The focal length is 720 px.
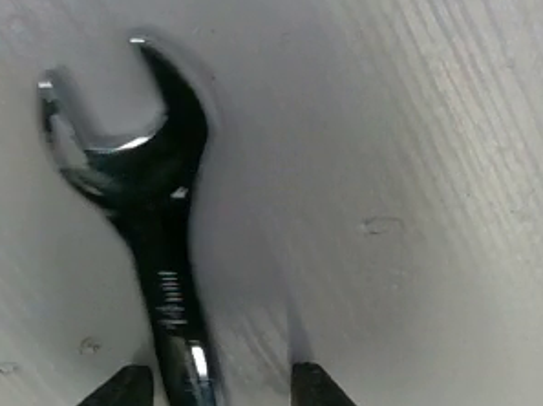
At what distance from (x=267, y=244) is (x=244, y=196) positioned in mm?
11

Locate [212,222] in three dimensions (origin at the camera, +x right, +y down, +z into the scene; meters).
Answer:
(-0.011, 0.004, 0.135)

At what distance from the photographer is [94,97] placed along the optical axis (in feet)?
0.409

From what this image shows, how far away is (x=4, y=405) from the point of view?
0.147 meters

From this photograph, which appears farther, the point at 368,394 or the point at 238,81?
the point at 368,394

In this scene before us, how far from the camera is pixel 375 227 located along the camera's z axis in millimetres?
137

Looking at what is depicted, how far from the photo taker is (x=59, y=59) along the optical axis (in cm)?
12.2

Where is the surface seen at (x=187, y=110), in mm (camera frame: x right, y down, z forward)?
(-15, -16, 126)

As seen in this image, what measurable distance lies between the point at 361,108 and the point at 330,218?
0.021m

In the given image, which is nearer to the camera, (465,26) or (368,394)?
(465,26)

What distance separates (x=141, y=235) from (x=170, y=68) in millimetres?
31

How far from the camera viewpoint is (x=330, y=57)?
125 mm

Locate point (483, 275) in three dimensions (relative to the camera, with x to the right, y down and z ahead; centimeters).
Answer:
(4.2, 1.4, 14.2)

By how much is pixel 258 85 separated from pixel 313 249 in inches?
1.30

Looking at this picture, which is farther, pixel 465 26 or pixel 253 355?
pixel 253 355

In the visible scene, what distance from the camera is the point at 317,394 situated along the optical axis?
11.7 centimetres

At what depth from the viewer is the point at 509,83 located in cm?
12.8

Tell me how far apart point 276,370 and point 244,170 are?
4.4 centimetres

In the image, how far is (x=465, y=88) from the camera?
128mm

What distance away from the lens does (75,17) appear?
0.120 meters

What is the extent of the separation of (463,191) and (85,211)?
0.230 feet
